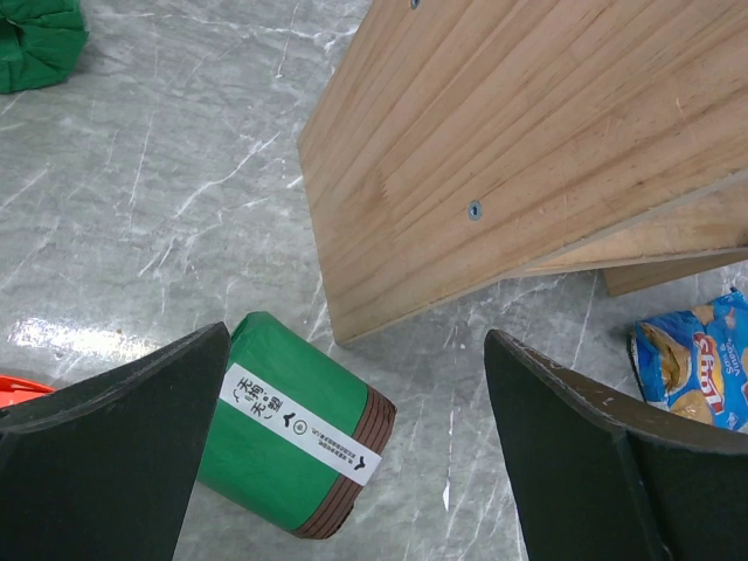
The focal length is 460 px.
Distance from the jaw tips to the shelved green package seen at (284, 394) along the approach axis?
A. 0.072 metres B. 0.024 metres C. 0.050 metres D. 0.034 metres
D
Where does the shelved green package seen at (284, 394) sit, left or right, with respect to the gripper?
A. left B. right
A
